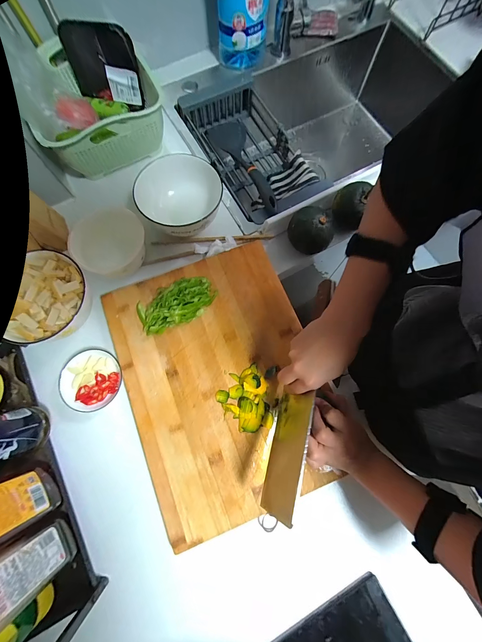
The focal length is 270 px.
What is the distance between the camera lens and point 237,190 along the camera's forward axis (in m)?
0.64

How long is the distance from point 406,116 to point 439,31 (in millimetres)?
290

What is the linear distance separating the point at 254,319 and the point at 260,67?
62.4 centimetres

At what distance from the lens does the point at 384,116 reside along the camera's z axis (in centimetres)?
94.7

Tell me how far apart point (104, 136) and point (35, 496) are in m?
0.59

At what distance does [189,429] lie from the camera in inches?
16.44

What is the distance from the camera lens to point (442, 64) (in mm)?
745

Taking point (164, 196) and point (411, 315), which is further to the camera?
point (164, 196)

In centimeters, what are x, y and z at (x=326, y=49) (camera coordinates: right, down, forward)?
(21.7, -68.9, 67.7)

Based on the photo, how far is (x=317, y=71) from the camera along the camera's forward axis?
0.70 metres

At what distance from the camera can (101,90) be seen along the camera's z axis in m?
0.55

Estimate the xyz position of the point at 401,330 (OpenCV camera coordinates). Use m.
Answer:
(0.231, 0.014, 0.386)

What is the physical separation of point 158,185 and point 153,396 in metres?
0.37

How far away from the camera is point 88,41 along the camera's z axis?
47.8cm

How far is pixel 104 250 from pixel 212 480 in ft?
1.36

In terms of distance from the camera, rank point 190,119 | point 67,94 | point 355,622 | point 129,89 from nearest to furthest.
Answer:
1. point 355,622
2. point 67,94
3. point 129,89
4. point 190,119

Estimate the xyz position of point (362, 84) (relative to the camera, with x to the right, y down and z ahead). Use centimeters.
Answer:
(36.4, -70.7, 80.0)

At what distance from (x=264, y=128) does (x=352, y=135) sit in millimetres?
357

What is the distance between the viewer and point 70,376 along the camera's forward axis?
17.30 inches

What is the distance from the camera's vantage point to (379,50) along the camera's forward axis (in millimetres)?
735

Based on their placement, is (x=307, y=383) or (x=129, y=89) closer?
(x=307, y=383)

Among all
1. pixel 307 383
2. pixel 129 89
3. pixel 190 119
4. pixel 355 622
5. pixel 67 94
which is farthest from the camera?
pixel 190 119

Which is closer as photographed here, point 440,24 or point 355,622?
point 355,622
